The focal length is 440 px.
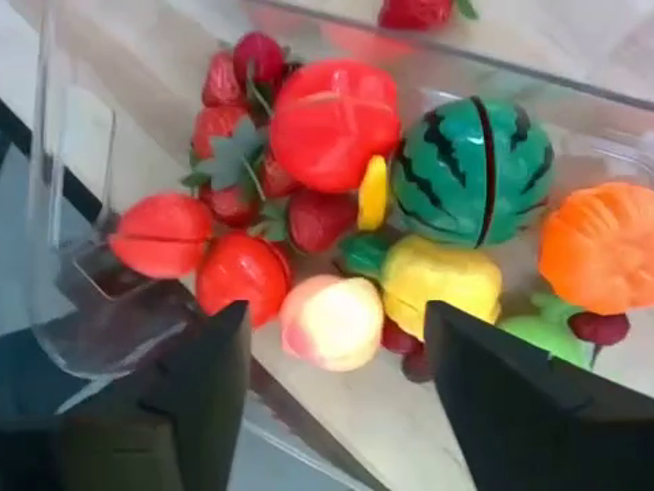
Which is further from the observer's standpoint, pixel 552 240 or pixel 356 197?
pixel 356 197

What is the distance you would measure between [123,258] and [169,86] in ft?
0.364

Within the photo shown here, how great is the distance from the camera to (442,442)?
0.256 meters

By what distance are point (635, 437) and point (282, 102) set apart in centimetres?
16.3

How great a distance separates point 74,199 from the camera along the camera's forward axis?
0.998ft

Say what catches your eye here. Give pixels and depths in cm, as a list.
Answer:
- small watermelon [473, 153]: 15.7 cm

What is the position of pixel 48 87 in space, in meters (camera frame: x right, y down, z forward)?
(-0.192, -0.108, 0.294)

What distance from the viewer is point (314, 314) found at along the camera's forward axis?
0.203 m

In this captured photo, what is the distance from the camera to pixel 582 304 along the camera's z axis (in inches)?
7.08

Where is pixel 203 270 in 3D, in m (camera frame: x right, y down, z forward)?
(-0.065, 0.013, 0.232)

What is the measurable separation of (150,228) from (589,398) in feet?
0.650

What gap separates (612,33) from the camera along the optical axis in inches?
7.35

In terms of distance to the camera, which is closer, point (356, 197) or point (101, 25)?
point (356, 197)

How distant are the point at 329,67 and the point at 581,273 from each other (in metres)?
0.127

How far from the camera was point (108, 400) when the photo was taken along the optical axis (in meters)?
0.059

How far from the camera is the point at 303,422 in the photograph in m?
0.285

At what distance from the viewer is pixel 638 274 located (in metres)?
0.168
